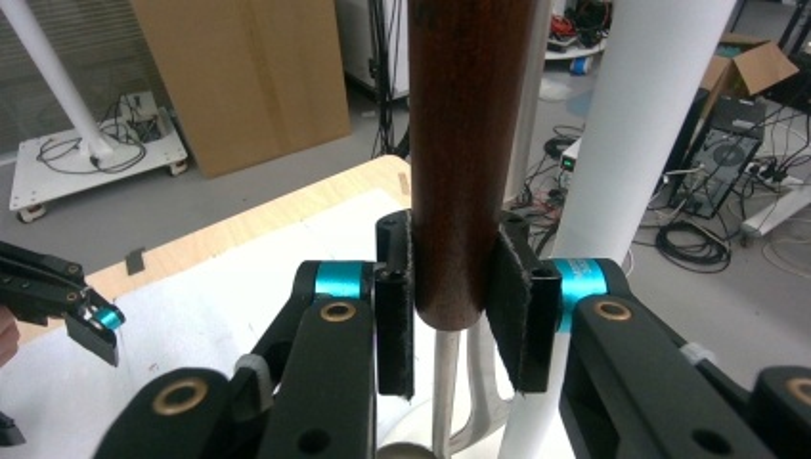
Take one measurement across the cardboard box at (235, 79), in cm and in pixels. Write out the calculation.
True size ≈ 72.8 cm
Endpoints: (167, 89), (341, 66)
Size in the image = √((341 - 167)² + (89 - 66)²) = 176 px
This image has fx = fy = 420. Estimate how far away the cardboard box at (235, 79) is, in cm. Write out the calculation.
Depth = focal length · true size / size in the image = 420 · 72.8 / 176 = 173.7 cm
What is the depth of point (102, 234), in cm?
159.2
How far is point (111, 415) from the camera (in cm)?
39.5
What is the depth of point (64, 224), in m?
1.650
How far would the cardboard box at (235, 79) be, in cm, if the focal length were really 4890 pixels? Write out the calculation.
Depth = focal length · true size / size in the image = 4890 · 72.8 / 176 = 2022.7 cm
